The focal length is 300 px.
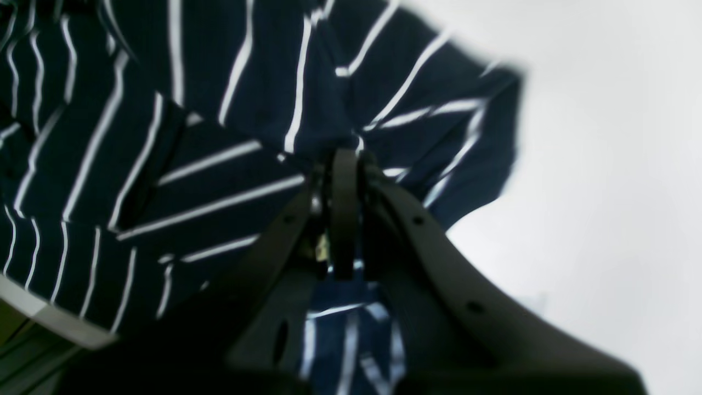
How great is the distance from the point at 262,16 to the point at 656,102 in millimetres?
206

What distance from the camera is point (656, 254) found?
0.163 m

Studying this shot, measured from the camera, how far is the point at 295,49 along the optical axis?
0.152 m

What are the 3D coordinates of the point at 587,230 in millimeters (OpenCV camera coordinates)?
(131, 18, 165)

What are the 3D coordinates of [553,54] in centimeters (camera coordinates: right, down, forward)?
(10.2, -7.3, 15.1)

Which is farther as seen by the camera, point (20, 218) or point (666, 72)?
point (20, 218)

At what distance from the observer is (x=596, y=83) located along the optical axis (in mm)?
151

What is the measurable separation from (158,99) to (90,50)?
47 millimetres

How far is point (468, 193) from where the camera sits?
16.2 centimetres

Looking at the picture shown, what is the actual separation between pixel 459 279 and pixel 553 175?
13.5 centimetres

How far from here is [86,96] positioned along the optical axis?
17.0cm

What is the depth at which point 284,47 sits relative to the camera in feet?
0.502

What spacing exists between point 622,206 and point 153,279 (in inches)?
11.36

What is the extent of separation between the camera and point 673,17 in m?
0.140

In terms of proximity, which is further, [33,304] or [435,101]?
[33,304]

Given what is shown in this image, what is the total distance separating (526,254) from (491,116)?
0.082 m

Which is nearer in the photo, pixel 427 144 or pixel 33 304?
pixel 427 144

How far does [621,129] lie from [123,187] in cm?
28.0

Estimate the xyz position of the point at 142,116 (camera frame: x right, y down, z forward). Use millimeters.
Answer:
(-119, -46, 169)

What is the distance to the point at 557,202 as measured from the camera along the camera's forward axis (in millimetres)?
164

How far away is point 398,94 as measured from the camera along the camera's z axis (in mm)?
152
